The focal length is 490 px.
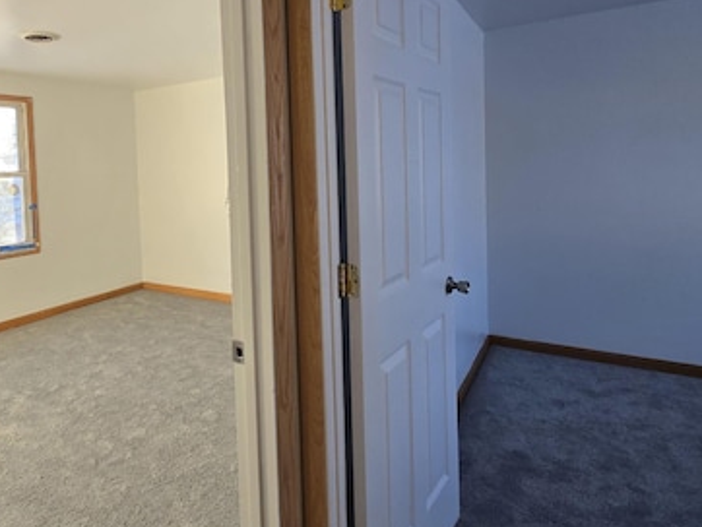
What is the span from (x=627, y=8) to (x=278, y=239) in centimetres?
323

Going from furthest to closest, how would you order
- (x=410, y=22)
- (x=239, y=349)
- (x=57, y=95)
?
(x=57, y=95) → (x=410, y=22) → (x=239, y=349)

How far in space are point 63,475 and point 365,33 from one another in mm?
2268

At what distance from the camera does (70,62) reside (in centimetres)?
341

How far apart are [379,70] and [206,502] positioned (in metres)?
1.82

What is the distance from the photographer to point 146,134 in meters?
4.96

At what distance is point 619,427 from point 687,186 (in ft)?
5.05

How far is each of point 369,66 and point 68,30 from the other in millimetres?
2417

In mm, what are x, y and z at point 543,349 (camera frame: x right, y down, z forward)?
(1274, 551, 3880)

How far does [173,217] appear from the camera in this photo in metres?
5.07

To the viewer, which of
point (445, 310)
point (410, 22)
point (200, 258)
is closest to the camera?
point (410, 22)

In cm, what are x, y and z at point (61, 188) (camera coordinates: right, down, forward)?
(-282, -72, 423)

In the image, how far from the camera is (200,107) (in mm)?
4675

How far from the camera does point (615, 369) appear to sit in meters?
3.66

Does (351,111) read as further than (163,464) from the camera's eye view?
No

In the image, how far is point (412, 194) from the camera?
1.57 meters

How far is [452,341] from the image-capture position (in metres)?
2.00

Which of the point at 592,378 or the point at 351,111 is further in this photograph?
the point at 592,378

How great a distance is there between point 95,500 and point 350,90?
6.45 feet

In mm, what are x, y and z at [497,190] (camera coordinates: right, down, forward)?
(1002, -563, 3770)

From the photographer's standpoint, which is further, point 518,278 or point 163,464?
point 518,278

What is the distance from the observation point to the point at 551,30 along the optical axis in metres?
3.44

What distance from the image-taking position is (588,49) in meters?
3.41
